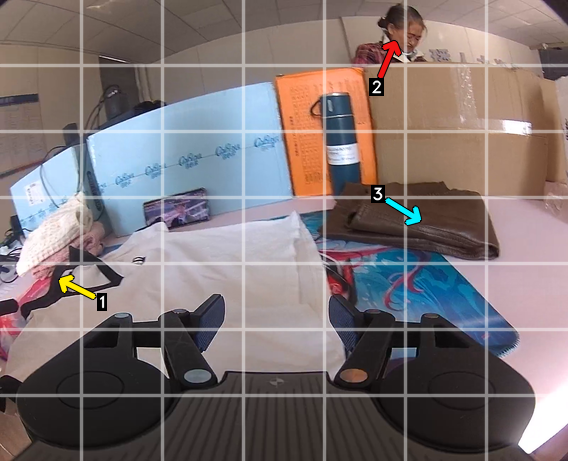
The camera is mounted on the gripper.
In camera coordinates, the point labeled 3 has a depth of 28.9 centimetres.
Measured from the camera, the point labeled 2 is 87.9 centimetres away.
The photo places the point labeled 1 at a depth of 36.4 centimetres.
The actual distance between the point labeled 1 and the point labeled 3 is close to 57.7 centimetres.
